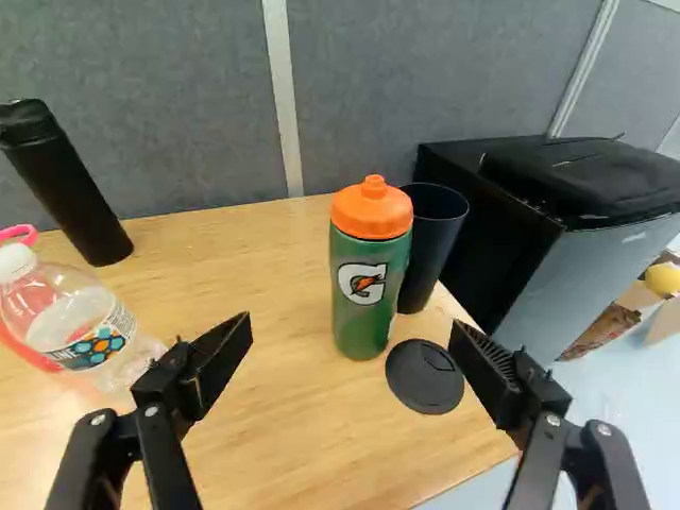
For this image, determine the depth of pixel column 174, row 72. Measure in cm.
about 43.6 cm

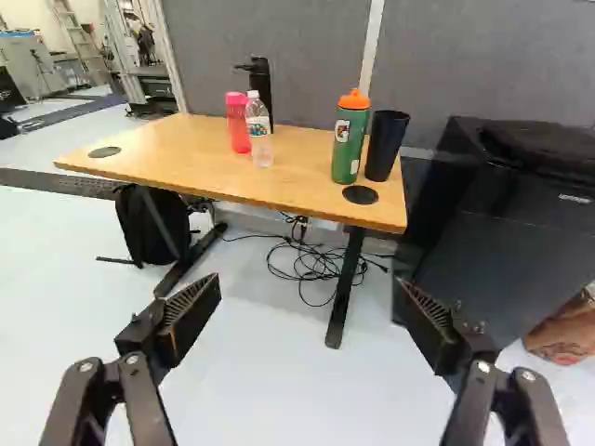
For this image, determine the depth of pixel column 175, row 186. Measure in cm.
about 55.9 cm

